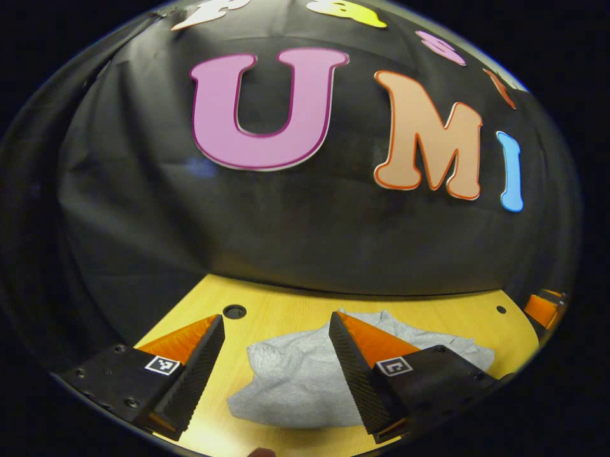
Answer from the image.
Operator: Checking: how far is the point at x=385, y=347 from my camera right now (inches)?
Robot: Close to 3.3 inches.
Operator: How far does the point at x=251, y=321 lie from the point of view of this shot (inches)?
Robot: Close to 14.7 inches.
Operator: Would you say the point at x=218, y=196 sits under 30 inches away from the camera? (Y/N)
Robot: Y
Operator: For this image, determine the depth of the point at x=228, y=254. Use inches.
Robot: Looks like 16.5 inches.
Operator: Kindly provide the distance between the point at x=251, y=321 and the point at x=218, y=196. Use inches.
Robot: That's roughly 11.7 inches.
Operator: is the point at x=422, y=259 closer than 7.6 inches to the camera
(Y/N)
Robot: N
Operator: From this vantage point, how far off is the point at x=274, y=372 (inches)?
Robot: 9.1 inches, roughly.
